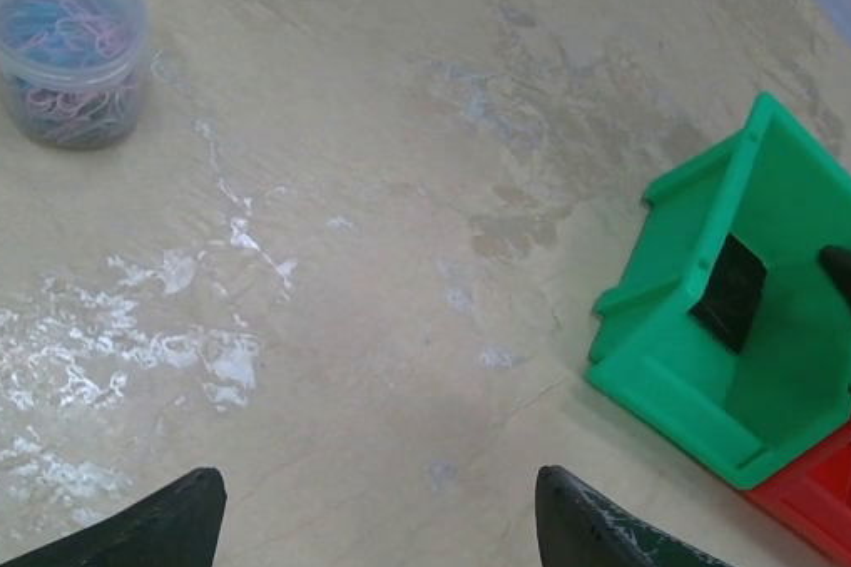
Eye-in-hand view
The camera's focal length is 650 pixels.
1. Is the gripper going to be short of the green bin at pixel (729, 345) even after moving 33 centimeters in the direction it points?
no
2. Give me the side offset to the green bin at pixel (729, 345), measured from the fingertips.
Seen from the wrist camera, the green bin at pixel (729, 345) is offset from the fingertips by 21.0 centimeters to the right.
